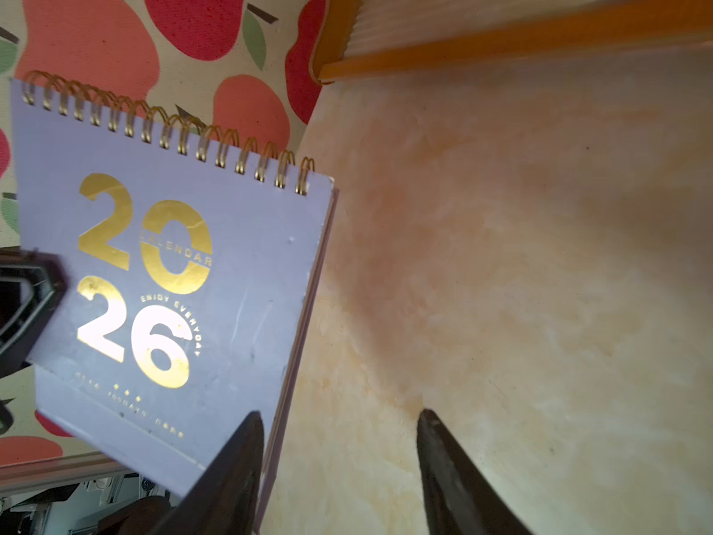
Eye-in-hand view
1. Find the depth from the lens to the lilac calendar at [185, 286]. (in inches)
5.5
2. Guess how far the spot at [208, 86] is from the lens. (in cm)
41.2
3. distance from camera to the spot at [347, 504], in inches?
10.4
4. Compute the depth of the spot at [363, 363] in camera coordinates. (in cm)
28.0
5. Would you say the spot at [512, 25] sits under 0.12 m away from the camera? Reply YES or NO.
NO
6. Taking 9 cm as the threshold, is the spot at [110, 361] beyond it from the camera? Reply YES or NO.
YES
